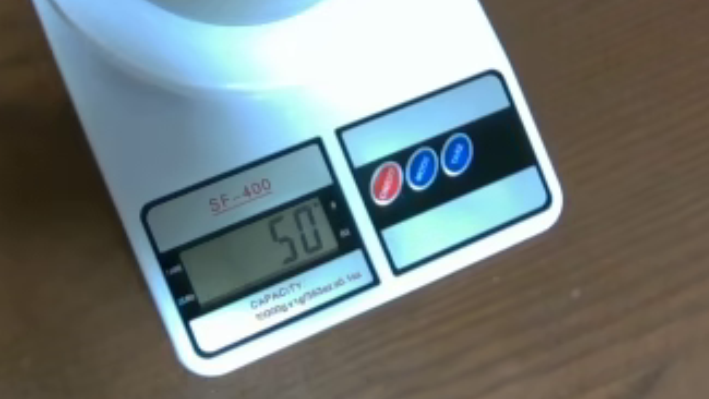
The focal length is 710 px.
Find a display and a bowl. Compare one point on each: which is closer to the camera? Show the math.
Display: at (284, 240), depth ~ 24.2 cm
Bowl: at (241, 3), depth ~ 19.7 cm
Comparison: 19.7 < 24.2
Closer: bowl
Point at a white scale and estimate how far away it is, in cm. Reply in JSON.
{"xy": [317, 144], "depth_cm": 24.7}
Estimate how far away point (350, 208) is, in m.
0.247
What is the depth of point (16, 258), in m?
0.247
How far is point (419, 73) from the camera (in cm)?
25.6
